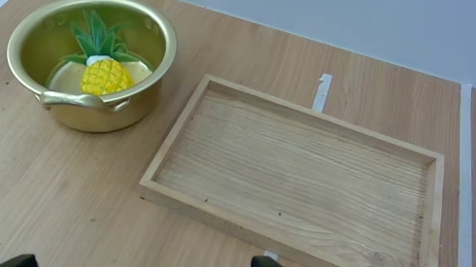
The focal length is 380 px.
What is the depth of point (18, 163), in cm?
37.5
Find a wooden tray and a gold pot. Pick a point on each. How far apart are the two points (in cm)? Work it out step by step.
Wooden tray: at (333, 195), depth ~ 35.9 cm
Gold pot: at (42, 40), depth ~ 40.5 cm
Difference in the image plane ~ 34.0 cm
Depth difference = 40.5 - 35.9 = 4.6 cm
Straight-line distance = sqrt(difference in the image plane**2 + depth difference**2) = sqrt(34.0**2 + 4.6**2) = 34.3 cm
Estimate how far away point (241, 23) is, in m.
0.510
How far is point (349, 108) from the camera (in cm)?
43.4
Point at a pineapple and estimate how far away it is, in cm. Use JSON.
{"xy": [104, 77], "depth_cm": 36.4}
